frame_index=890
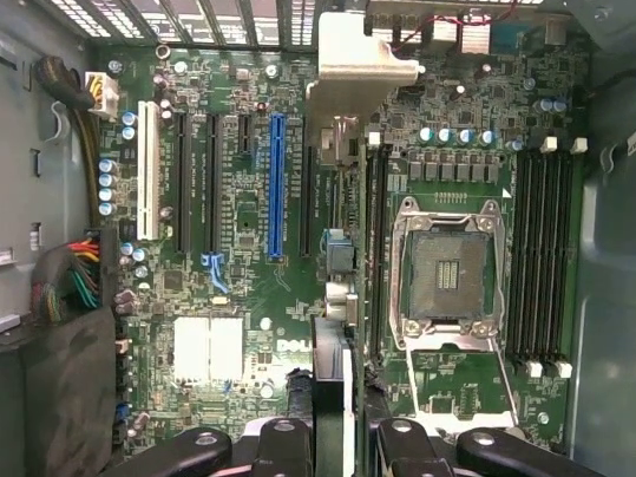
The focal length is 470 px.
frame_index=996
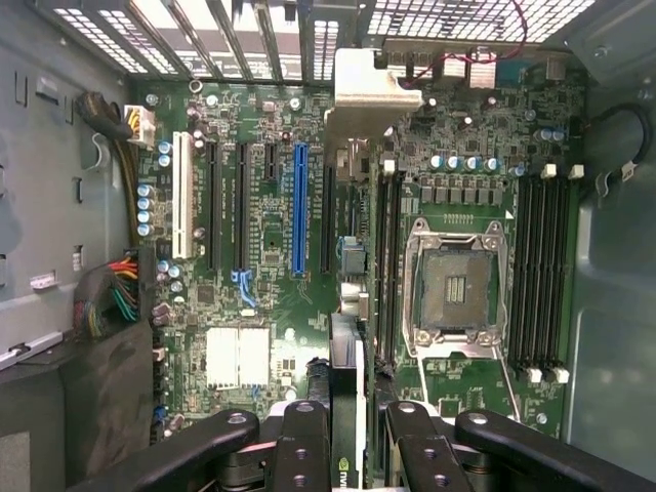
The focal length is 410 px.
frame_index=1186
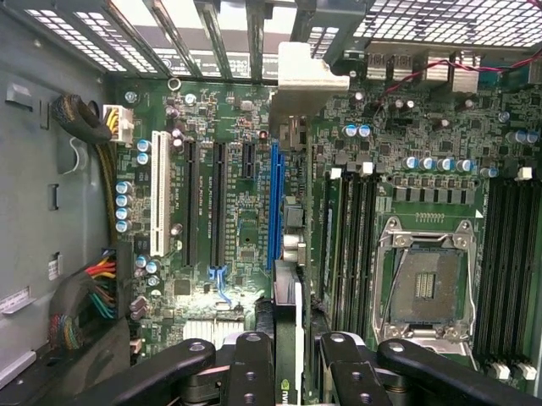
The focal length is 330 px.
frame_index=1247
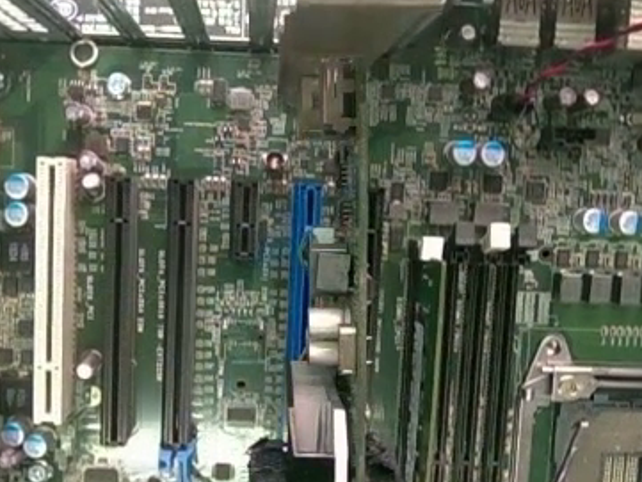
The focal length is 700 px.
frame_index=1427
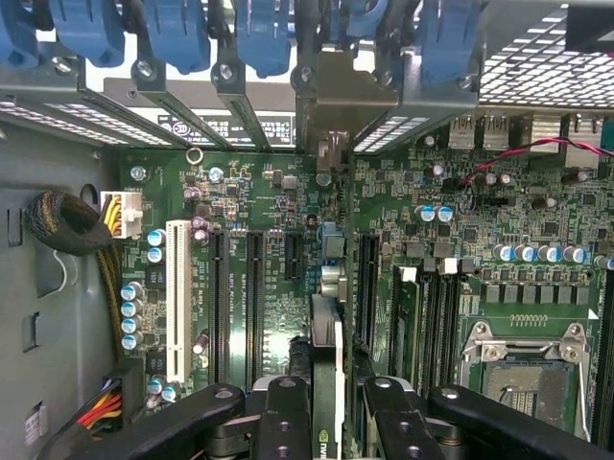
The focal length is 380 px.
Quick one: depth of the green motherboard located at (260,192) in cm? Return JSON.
{"estimate_cm": 20.6}
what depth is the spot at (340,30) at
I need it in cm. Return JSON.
{"estimate_cm": 9.0}
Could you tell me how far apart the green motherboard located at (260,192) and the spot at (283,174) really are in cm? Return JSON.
{"estimate_cm": 1.6}
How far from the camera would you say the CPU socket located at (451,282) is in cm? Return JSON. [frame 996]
{"estimate_cm": 29.7}
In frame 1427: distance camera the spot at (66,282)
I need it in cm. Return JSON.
{"estimate_cm": 16.5}
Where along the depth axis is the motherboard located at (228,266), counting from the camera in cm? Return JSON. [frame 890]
{"estimate_cm": 30.5}
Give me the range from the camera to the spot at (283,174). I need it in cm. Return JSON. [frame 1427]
{"estimate_cm": 20.6}
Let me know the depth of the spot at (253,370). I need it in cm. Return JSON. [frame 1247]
{"estimate_cm": 23.8}
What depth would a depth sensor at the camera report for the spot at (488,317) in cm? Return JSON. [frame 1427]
{"estimate_cm": 21.4}
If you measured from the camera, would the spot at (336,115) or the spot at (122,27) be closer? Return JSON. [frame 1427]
{"estimate": "spot at (122,27)"}
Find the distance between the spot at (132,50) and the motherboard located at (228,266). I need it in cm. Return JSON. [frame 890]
{"estimate_cm": 15.1}
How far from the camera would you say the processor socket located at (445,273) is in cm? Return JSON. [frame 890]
{"estimate_cm": 31.2}
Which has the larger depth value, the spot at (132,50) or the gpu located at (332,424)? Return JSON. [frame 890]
{"estimate": "spot at (132,50)"}
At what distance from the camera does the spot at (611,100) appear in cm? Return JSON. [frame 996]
{"estimate_cm": 26.5}
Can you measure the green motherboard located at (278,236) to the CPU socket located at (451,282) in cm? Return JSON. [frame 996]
{"estimate_cm": 13.1}
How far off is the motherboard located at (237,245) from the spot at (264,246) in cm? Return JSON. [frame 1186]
{"estimate_cm": 2.0}
